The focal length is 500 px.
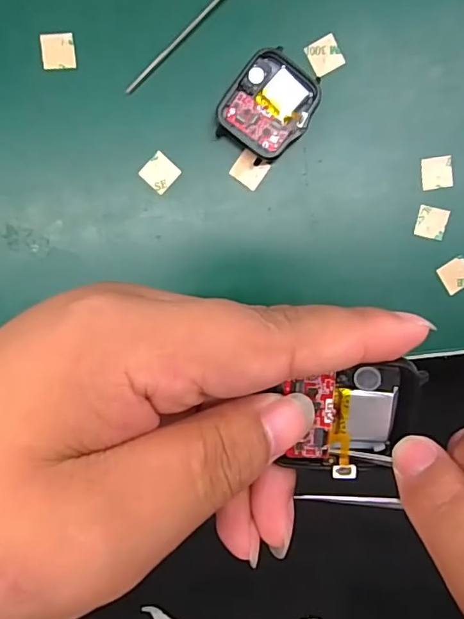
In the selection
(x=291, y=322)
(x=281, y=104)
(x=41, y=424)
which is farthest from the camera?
(x=281, y=104)

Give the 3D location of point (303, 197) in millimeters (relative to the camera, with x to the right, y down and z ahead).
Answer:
(36, -56, 248)

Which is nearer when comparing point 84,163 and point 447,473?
point 447,473

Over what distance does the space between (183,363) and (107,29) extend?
0.197m

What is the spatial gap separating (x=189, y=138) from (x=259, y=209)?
4.8 centimetres

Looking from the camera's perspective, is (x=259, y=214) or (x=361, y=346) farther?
(x=259, y=214)

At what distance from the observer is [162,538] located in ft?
0.345

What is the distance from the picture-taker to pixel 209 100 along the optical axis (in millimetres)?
238

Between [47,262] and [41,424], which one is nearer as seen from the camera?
[41,424]

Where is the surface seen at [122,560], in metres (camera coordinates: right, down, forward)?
(-0.022, 0.051, 0.100)

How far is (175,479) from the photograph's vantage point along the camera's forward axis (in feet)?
0.358

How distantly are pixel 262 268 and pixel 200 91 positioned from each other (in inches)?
3.55

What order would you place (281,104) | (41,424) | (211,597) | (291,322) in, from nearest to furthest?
(41,424)
(291,322)
(211,597)
(281,104)

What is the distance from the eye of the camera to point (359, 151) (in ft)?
0.811

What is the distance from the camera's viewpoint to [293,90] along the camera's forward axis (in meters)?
0.232

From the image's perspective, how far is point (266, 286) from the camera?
9.95 inches

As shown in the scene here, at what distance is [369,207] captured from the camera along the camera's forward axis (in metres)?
0.251

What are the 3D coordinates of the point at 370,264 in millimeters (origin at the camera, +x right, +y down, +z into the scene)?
(71, -23, 256)

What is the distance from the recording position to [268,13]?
9.27 inches

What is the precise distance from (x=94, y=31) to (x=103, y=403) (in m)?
0.203

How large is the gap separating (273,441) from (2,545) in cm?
6.7

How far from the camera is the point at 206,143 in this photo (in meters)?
0.241

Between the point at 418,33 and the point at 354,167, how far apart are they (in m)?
0.070
